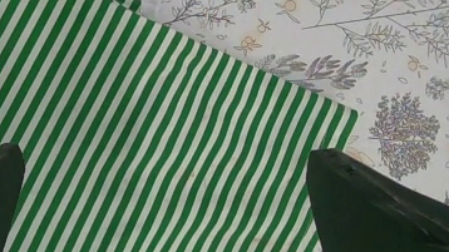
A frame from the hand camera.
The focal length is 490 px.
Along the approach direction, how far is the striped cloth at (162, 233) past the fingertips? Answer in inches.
Roughly 2.0 inches.
